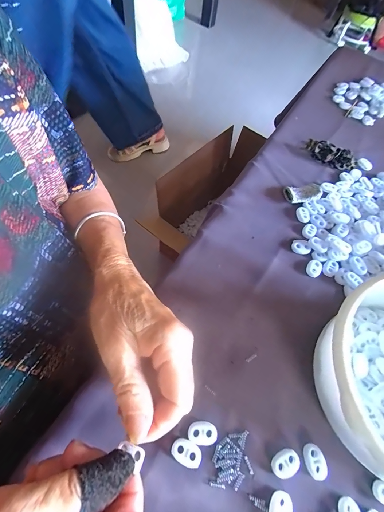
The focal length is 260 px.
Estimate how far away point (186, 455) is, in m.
0.194
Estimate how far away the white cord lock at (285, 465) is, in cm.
20.0
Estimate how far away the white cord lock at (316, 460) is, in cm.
20.2
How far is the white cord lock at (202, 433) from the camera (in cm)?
20.5
